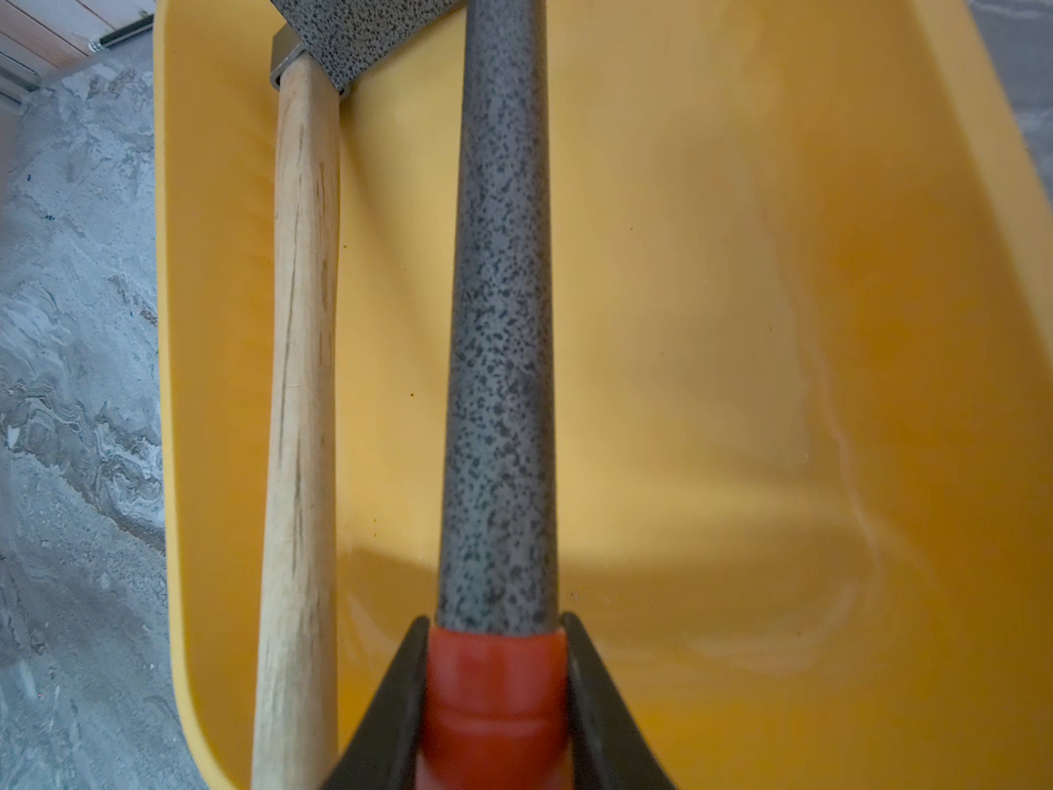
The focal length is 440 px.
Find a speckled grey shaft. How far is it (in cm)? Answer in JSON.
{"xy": [499, 538], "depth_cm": 7.1}
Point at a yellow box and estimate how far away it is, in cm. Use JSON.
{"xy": [859, 481], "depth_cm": 13.1}
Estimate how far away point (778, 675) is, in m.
0.134
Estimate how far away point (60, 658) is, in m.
0.311
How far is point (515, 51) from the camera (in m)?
0.106
